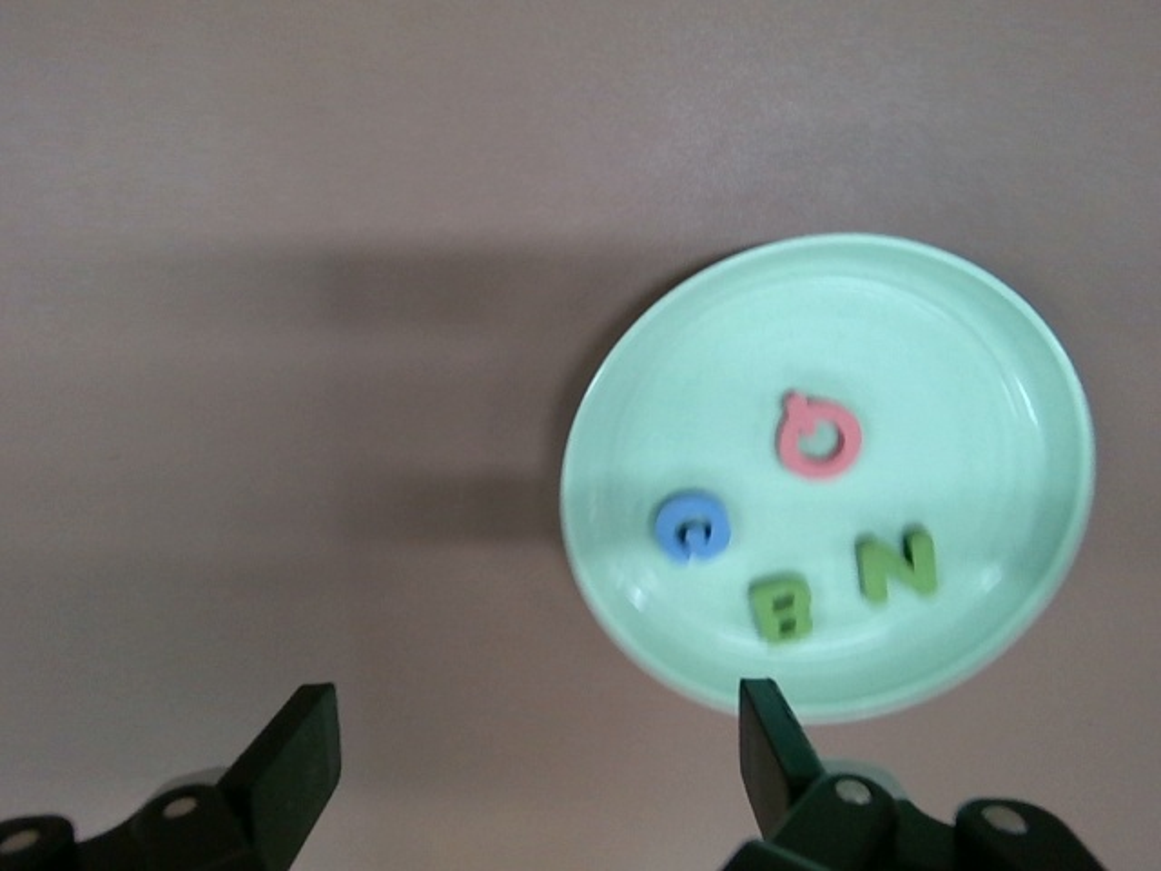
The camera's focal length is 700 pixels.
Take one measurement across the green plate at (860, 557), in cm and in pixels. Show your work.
Physical size ~ 19.5 cm
Edge pixels: (570, 440), (1088, 512)
Size in the image = sqrt((1088 - 570)**2 + (512 - 440)**2) = 523 px
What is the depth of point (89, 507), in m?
0.313
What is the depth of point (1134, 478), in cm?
28.1
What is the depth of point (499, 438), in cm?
29.2
